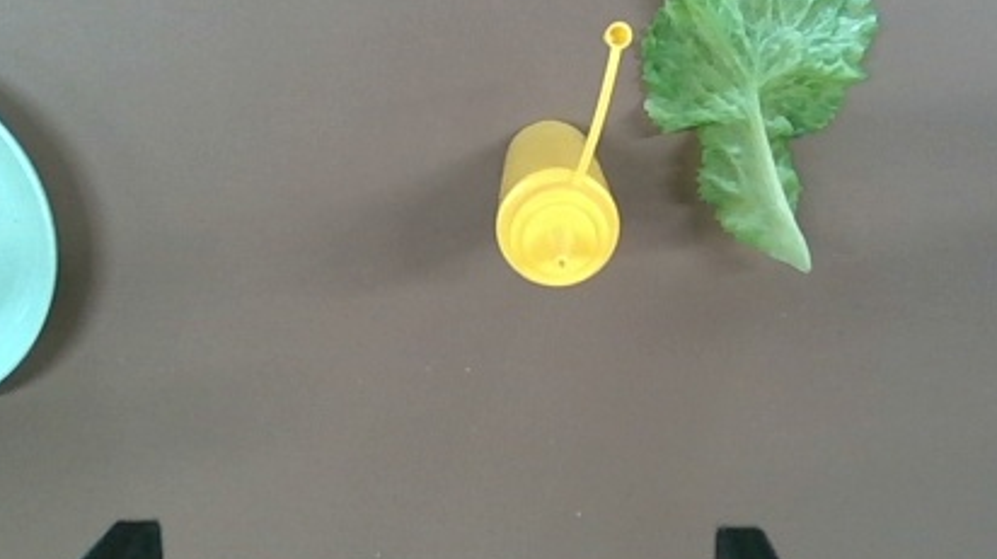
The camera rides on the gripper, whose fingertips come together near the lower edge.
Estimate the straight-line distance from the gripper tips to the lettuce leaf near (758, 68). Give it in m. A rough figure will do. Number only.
0.35
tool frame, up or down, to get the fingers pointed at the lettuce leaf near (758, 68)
up
